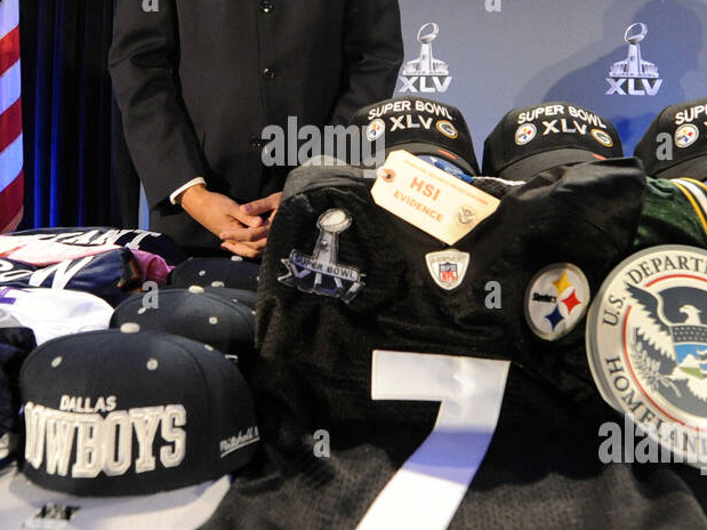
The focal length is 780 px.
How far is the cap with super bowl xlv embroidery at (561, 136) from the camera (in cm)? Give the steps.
Edge pixels: (482, 166), (617, 131)
Real span: about 22.5 cm
Span in pixels = sqrt((617 - 482)^2 + (166 - 131)^2) = 139 px
Depth = focal length * real span / span in pixels = 780 * 22.5 / 139 = 126.3 cm
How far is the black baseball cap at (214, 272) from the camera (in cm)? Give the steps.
Edge pixels: (172, 270), (259, 275)
Real span: about 14.6 cm
Span in pixels = sqrt((259 - 172)^2 + (275 - 270)^2) = 87 px
Depth = focal length * real span / span in pixels = 780 * 14.6 / 87 = 130.9 cm
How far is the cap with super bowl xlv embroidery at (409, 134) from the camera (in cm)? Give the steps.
Edge pixels: (353, 120), (474, 146)
Real span: about 19.4 cm
Span in pixels = sqrt((474 - 353)^2 + (146 - 120)^2) = 124 px
Depth = focal length * real span / span in pixels = 780 * 19.4 / 124 = 122.0 cm
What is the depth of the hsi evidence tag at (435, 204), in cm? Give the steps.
Edge pixels: (376, 169), (480, 223)
Real span: about 12.6 cm
Span in pixels = sqrt((480 - 376)^2 + (223 - 169)^2) = 117 px
Depth = focal length * real span / span in pixels = 780 * 12.6 / 117 = 84.0 cm
